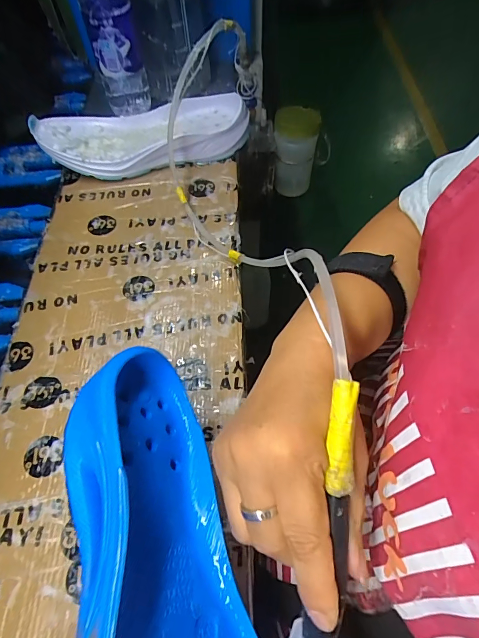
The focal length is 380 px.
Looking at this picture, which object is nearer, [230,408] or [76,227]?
[230,408]

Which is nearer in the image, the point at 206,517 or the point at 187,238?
the point at 206,517

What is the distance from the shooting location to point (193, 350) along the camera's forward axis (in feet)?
1.218

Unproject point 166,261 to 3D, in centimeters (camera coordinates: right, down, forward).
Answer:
(-8.3, -6.5, 43.2)

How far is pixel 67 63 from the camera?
71.6 cm

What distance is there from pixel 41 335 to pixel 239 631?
0.311m

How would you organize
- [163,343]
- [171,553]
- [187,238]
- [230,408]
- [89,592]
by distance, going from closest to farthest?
[89,592], [171,553], [230,408], [163,343], [187,238]

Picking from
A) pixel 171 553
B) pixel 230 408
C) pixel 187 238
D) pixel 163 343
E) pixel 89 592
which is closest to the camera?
pixel 89 592

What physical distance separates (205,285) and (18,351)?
0.198 m

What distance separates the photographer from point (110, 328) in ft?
1.275

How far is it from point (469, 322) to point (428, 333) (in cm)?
2.2

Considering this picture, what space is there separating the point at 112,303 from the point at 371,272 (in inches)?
10.59

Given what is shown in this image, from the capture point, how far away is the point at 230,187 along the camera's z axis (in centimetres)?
49.7

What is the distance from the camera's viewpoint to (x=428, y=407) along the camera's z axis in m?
0.172

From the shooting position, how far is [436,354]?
17.3 centimetres

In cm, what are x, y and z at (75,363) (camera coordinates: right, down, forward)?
(-16.0, 4.4, 37.1)

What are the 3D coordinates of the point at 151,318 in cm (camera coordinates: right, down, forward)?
(-9.1, 0.0, 39.5)

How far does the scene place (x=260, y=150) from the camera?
63.8cm

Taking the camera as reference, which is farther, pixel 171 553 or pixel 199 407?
pixel 199 407

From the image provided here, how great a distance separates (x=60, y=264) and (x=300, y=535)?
38.9cm

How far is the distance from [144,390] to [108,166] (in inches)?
13.66

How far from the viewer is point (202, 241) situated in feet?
1.441

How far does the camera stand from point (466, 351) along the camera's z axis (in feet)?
0.526
